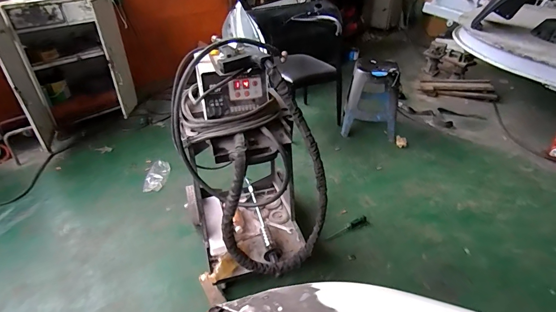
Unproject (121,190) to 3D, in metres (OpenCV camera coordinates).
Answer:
(-0.902, 0.201, 1.912)

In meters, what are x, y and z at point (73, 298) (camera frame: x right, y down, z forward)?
(-0.825, 0.574, 1.332)

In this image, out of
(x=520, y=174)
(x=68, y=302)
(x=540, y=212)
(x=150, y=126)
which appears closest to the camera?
(x=68, y=302)

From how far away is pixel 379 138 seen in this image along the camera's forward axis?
7.714 ft

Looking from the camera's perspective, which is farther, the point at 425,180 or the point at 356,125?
the point at 356,125

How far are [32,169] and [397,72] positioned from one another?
8.053 feet

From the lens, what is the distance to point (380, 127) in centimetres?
238.8

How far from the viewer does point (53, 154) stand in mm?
2239

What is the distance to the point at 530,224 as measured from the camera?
1763 millimetres

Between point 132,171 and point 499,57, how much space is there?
2.515 m

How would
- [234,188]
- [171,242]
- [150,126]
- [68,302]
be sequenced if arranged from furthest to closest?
[150,126] → [171,242] → [68,302] → [234,188]

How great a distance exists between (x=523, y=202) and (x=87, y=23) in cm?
299.6

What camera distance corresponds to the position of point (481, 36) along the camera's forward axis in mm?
2400

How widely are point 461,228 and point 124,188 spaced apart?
6.153 ft

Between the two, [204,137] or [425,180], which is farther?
[425,180]

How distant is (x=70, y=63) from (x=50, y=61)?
0.380ft

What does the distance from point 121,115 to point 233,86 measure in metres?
1.852

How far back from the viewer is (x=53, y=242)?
5.238 feet

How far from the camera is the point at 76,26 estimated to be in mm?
2317

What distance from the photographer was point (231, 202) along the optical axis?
104.6 cm

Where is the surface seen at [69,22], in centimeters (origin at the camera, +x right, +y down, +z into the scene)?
(-141.9, -90.8, 224.7)

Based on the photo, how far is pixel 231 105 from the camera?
1.085 m
